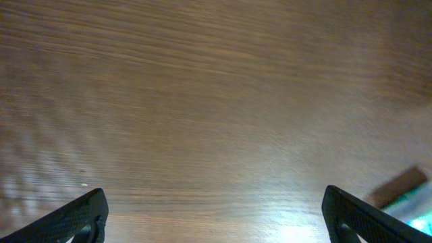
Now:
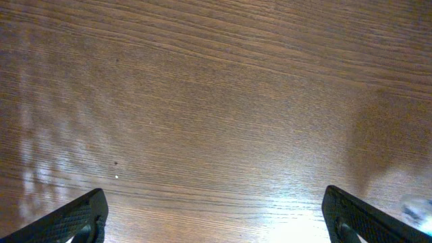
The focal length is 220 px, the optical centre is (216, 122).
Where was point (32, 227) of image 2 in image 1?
on the gripper
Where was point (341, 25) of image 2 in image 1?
[282, 27]
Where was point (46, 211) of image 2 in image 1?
[15, 226]
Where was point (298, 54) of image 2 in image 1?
[245, 55]
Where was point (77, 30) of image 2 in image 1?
[32, 45]
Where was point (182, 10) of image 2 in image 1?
[132, 21]
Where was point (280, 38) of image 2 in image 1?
[227, 42]
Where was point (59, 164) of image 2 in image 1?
[24, 177]
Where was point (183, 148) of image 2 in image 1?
[146, 152]
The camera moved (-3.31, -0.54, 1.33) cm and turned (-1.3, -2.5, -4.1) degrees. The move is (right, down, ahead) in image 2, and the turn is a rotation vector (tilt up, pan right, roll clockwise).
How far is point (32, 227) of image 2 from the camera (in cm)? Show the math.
Same point in image 1: it moves with the camera, so can't triangulate
Depth by eye: about 6.3 cm
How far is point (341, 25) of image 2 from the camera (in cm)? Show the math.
Same point in image 1: (282, 27)
Lens distortion: small
With the camera's turn undone = (282, 27) rotated by (1.3, 2.5, 4.1) degrees = (300, 25)
Disparity in x = 300 - 341 = -41 px
Pixels from centre = 300 - 216 = 84 px
Depth = (focal length * move right - pixels from centre * move ahead) / disparity = (220 * (-3.31) - 84 * 1.33) / (-41) = (-728.2 - 111.72) / (-41) = -839.92 / (-41) = 20.5 cm
